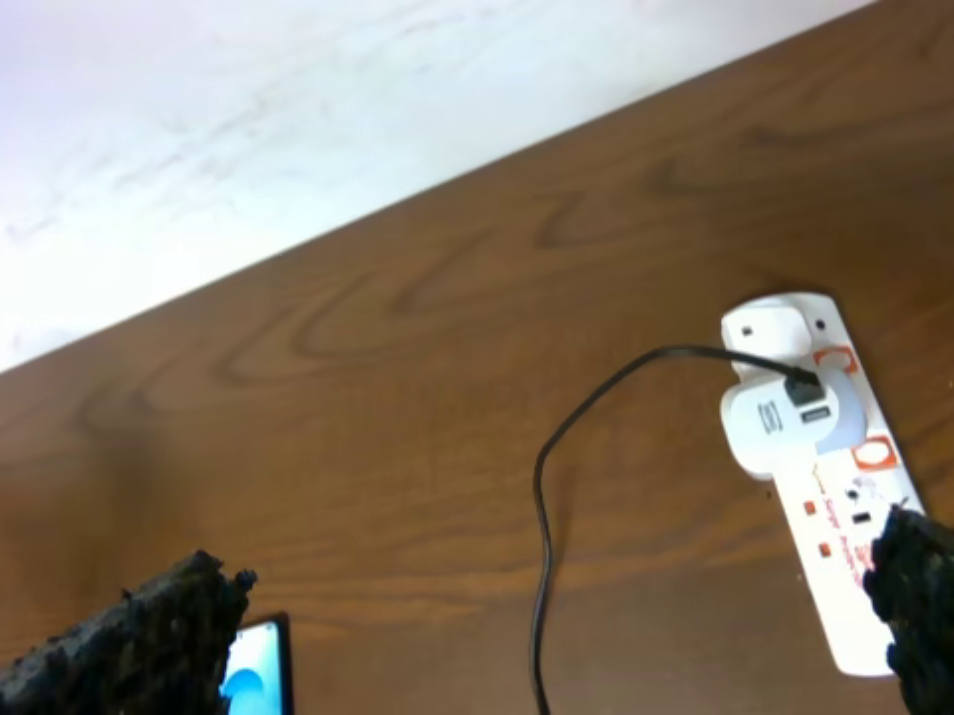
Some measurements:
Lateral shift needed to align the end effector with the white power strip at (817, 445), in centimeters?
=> right: 14.5
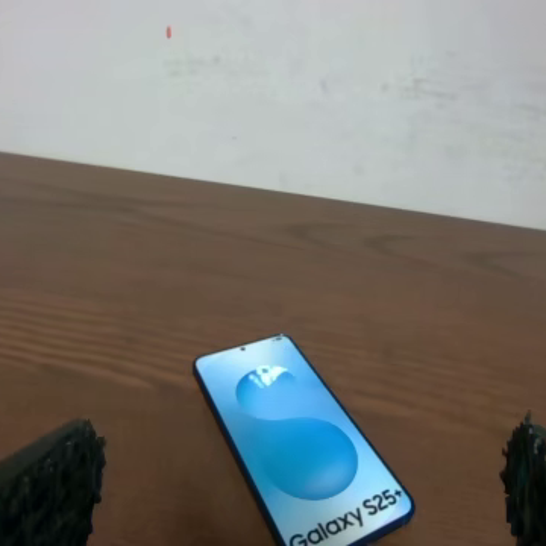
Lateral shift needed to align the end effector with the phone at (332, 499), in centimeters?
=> right: 1.3
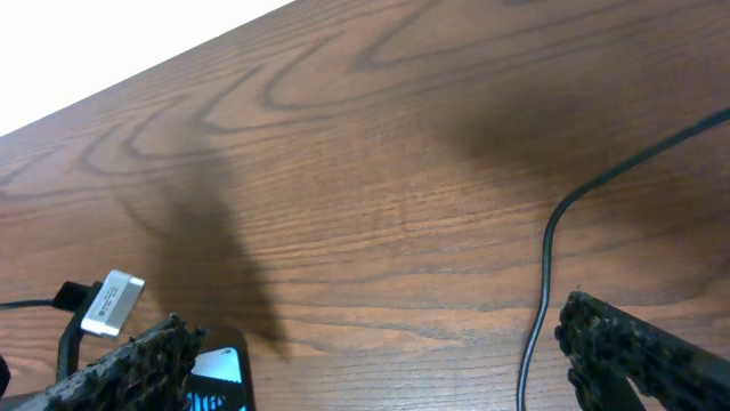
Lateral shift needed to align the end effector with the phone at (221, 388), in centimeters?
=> left: 10.4
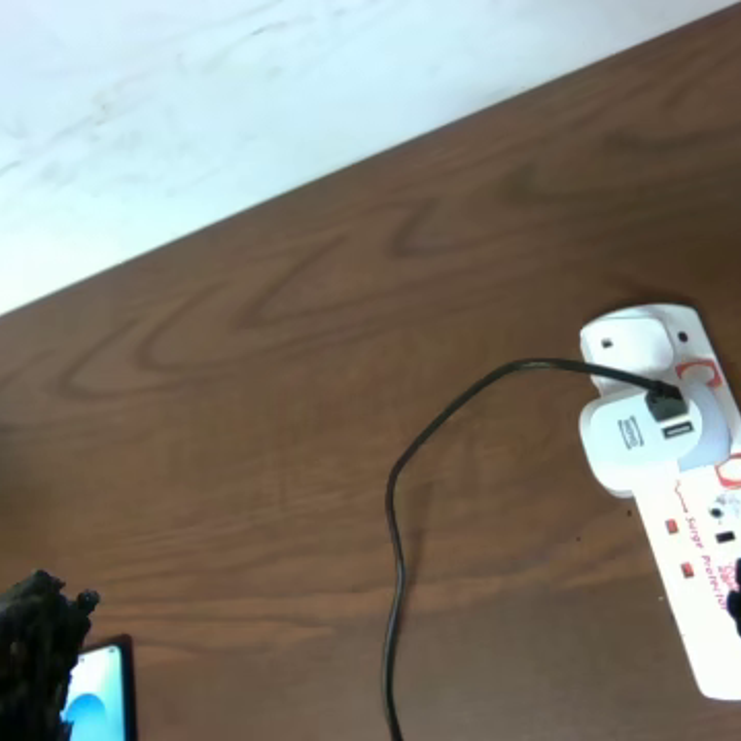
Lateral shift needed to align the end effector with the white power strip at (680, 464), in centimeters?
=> right: 14.5
